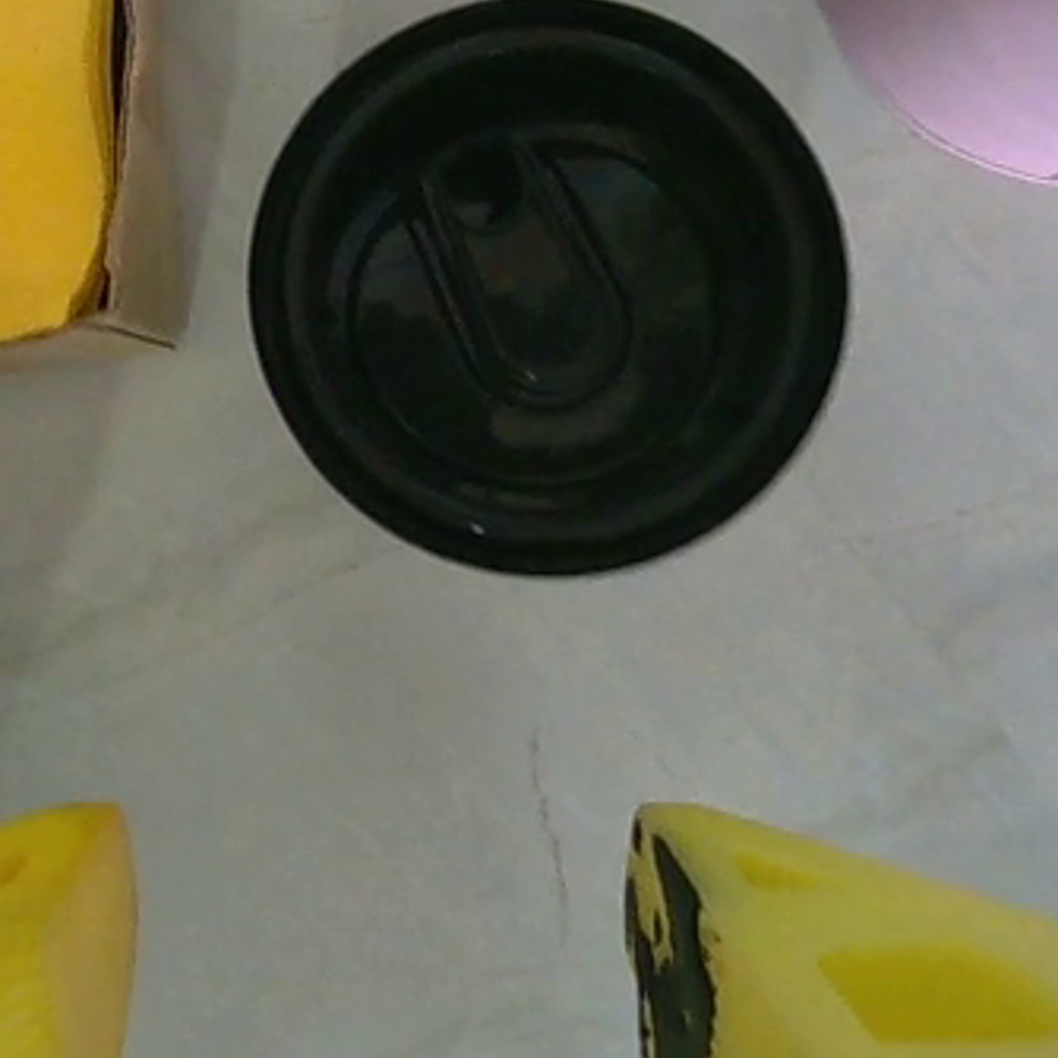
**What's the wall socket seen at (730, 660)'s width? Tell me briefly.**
I can't find the wall socket in this picture.

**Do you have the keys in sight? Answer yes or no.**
No.

**Would you mind estimating how wide the black lid seen at (547, 282) is? Tell me briefly.**
Best guess: 9.0cm.

